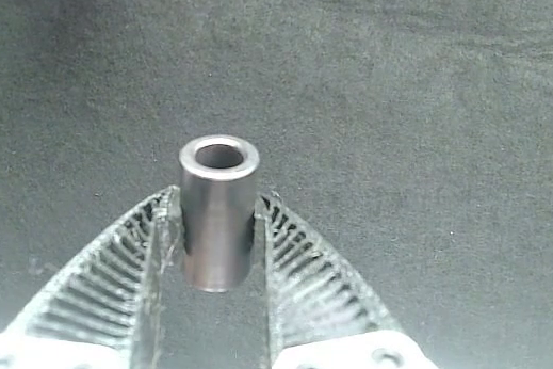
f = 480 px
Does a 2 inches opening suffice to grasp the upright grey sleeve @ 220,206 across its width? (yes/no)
yes
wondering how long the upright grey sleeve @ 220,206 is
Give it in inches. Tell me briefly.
About 1.6 inches.
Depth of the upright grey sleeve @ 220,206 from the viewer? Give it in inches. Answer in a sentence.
It's about 4.6 inches away.
